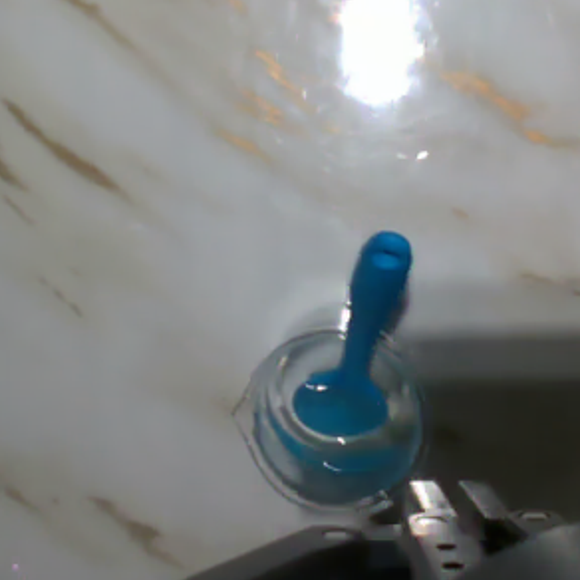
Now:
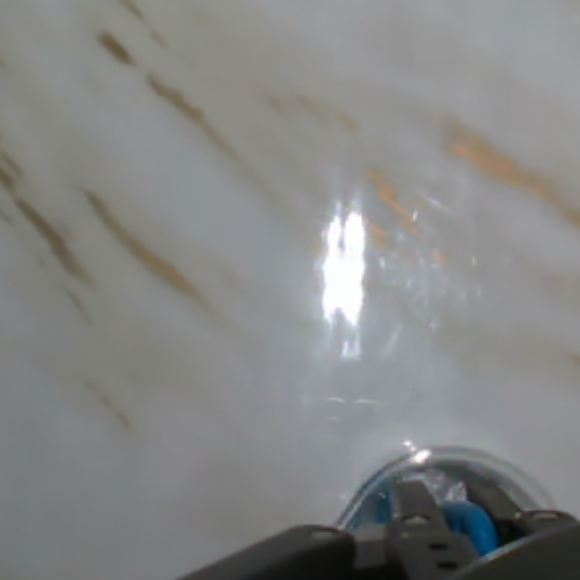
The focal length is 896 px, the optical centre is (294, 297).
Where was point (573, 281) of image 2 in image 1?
[451, 139]
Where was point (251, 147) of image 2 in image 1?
[148, 43]
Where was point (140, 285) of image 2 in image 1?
[68, 184]
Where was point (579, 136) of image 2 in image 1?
out of view
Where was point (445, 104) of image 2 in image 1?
out of view
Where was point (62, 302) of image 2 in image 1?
[3, 207]
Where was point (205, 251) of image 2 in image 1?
[121, 147]
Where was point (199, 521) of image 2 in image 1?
[151, 379]
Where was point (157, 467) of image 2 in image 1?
[109, 340]
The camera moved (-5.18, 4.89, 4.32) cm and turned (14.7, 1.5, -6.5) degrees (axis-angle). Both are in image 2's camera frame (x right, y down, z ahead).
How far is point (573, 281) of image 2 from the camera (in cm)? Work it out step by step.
Same point in image 1: (451, 139)
Lens distortion: small
Without the rotation = (451, 139) rotated by (-14.7, -1.5, 6.5) degrees = (429, 388)
Parallax in x = 429 - 573 = -144 px
Pixels from centre = 429 - 294 = 135 px
Depth = (focal length × move right - pixels from centre × move ahead) / parallax = (896 × (-5.18) - 135 × 4.32) / (-144) = (-4641.28 - 583.2) / (-144) = -5224.48 / (-144) = 36.3 cm
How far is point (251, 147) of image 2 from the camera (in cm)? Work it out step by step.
Same point in image 1: (148, 43)
Lens distortion: small
Without the rotation = (148, 43) rotated by (-14.7, -1.5, 6.5) degrees = (146, 263)
Parallax in y = 263 - 147 = 116 px
Pixels from centre = 263 - 297 = -34 px
Depth = (focal length × move down - pixels from centre × move ahead) / parallax = (896 × 4.89 - (-34) × 4.32) / 116 = (4381.44 - (-146.88)) / 116 = 4528.32 / 116 = 39.0 cm
